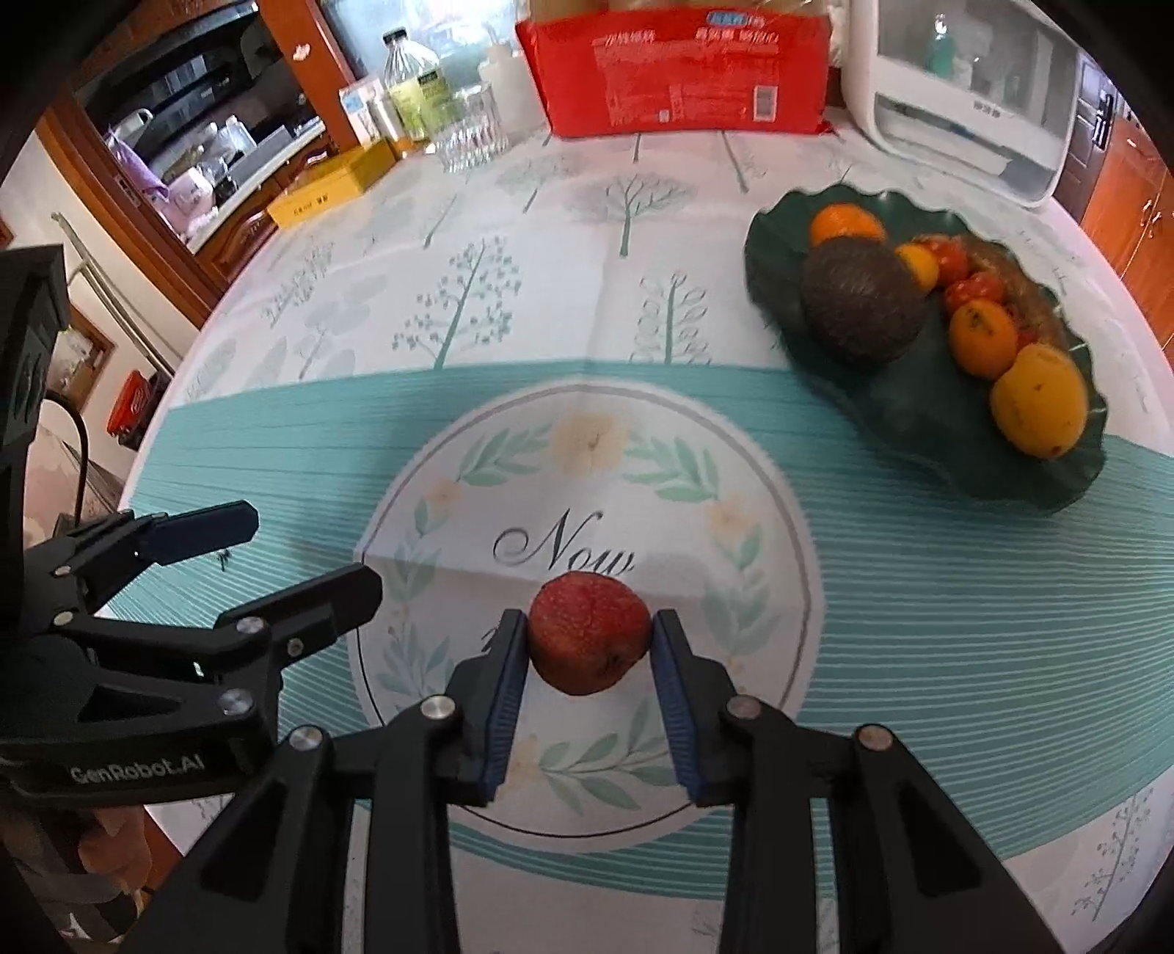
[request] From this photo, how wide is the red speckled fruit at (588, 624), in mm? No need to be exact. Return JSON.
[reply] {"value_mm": 31}
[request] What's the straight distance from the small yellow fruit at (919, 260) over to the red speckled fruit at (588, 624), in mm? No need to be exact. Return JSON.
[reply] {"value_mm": 249}
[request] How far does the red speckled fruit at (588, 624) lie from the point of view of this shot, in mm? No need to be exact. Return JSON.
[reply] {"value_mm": 105}
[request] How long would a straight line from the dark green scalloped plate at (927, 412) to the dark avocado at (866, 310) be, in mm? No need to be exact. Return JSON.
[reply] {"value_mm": 63}
